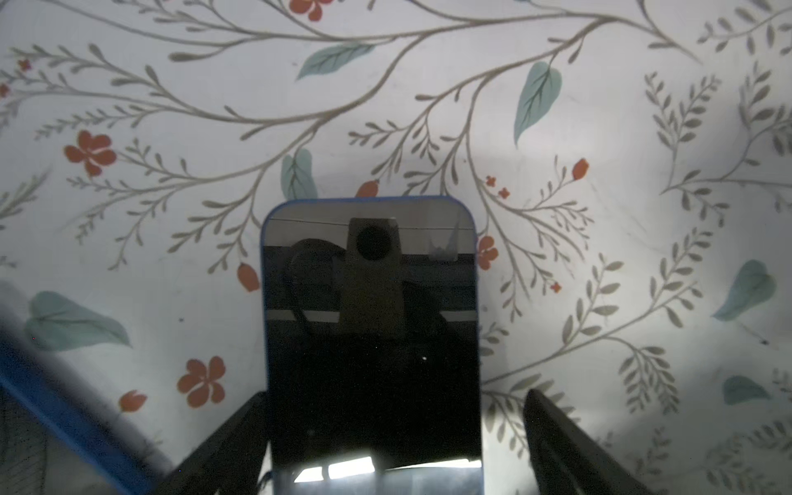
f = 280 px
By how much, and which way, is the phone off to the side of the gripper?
Left: 0.8 cm
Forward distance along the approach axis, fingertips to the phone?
1.6 cm
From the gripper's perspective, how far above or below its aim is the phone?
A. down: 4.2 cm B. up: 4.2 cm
B.
